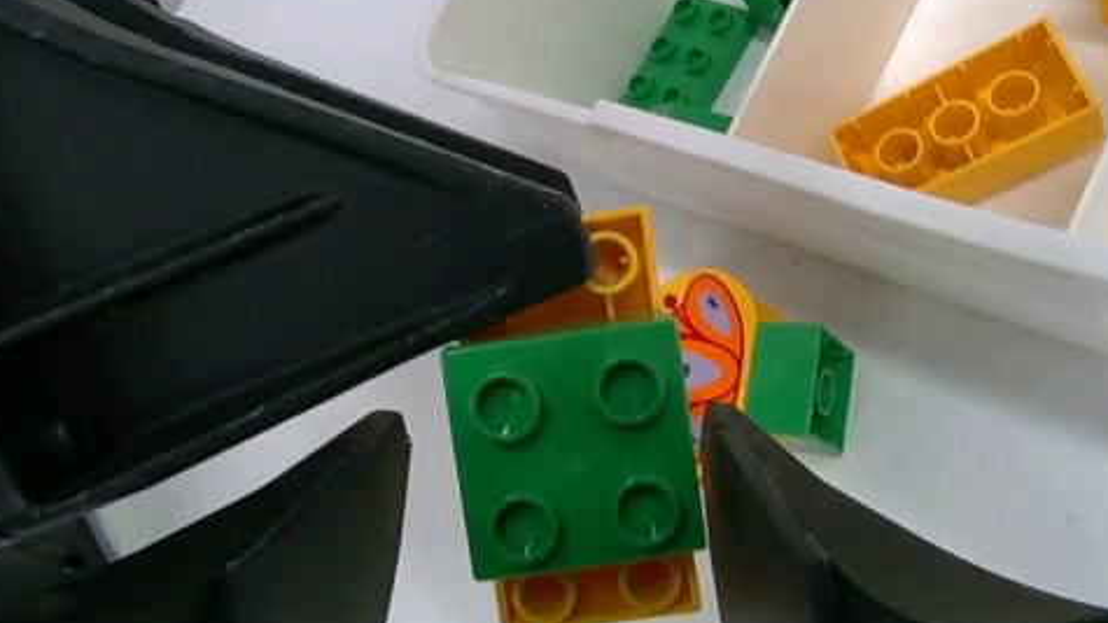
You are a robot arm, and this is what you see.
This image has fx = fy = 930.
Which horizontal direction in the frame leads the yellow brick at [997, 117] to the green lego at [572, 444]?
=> left
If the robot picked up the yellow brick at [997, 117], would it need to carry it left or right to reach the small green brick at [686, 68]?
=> left
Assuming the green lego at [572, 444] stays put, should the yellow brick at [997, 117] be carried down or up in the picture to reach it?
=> down
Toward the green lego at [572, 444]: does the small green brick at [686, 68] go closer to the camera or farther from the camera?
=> closer
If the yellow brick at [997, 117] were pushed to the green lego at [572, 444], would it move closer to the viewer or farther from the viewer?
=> closer
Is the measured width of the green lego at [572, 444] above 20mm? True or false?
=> true
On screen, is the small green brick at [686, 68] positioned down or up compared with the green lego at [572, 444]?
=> up
